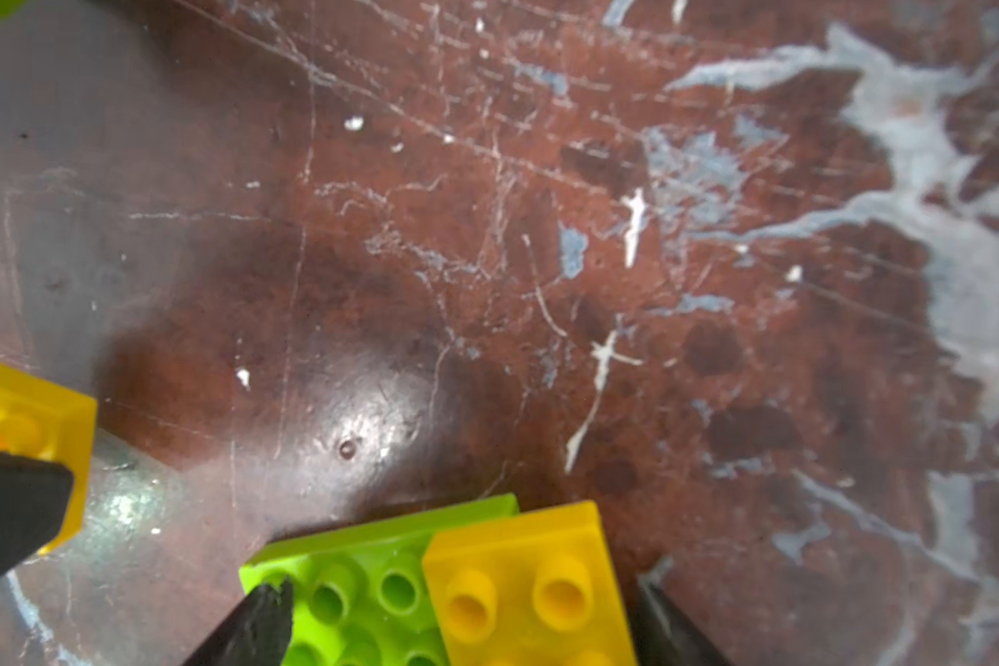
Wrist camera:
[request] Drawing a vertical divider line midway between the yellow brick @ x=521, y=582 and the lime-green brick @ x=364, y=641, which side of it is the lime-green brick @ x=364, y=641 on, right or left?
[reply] left
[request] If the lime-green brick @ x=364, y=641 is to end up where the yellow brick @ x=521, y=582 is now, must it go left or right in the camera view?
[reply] right
